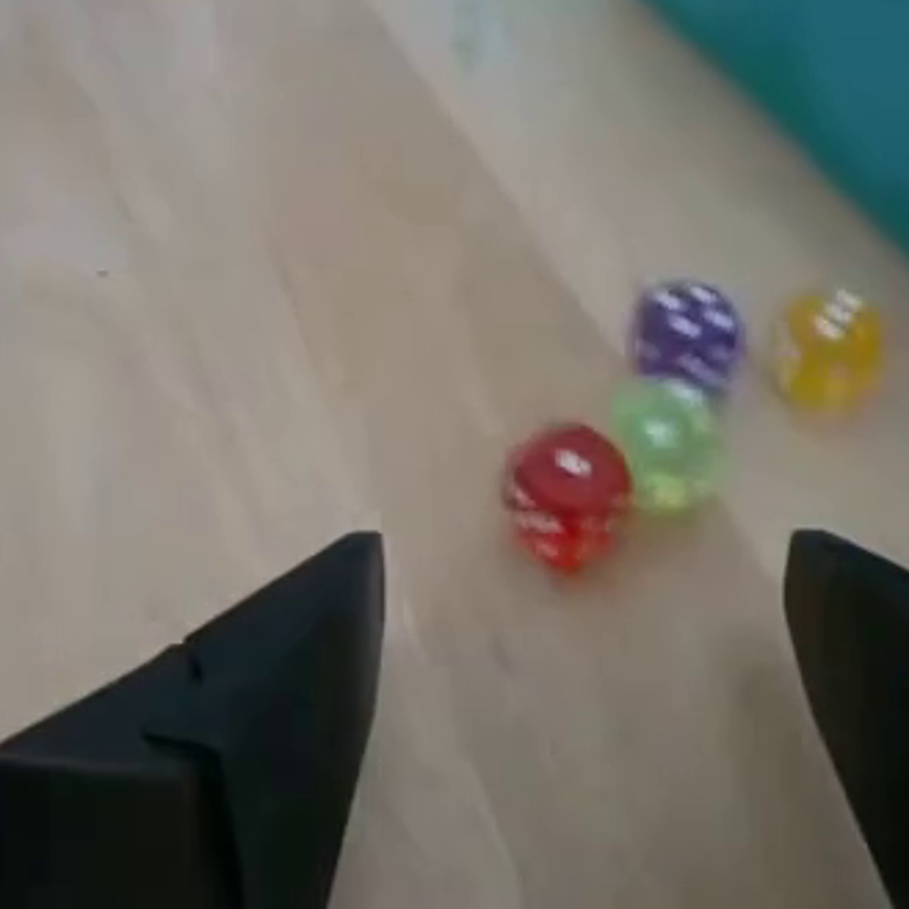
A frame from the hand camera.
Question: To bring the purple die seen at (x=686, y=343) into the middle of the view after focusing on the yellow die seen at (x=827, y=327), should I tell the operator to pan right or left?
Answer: Left

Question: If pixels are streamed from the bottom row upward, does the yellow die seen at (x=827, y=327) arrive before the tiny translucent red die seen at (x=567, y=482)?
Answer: No

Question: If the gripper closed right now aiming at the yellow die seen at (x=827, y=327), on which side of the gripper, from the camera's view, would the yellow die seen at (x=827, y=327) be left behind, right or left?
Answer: Right

